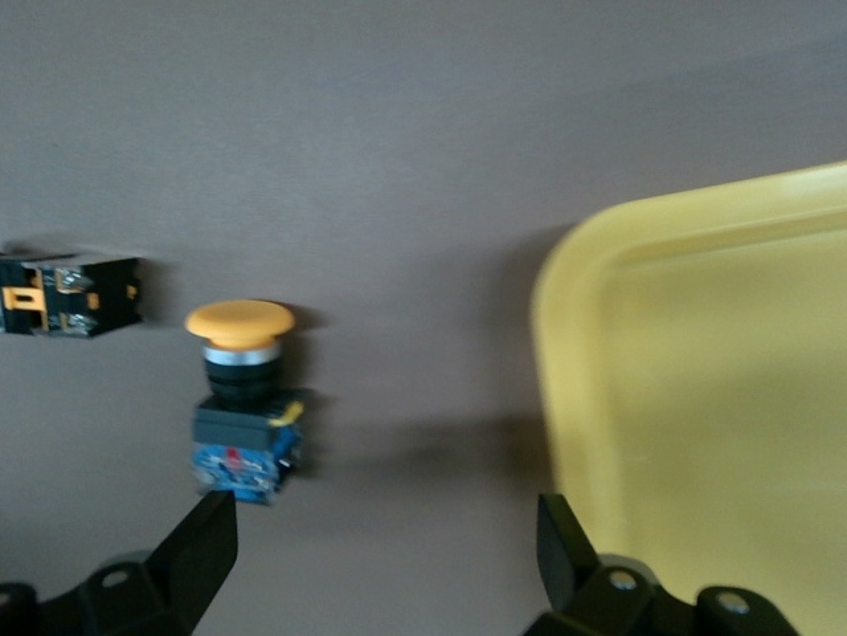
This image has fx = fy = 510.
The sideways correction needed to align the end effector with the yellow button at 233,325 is 6.1 centimetres left.
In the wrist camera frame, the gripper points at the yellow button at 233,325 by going up.
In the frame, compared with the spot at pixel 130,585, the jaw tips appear higher.
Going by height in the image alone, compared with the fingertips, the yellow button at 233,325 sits higher.
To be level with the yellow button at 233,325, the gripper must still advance 3.5 centimetres.
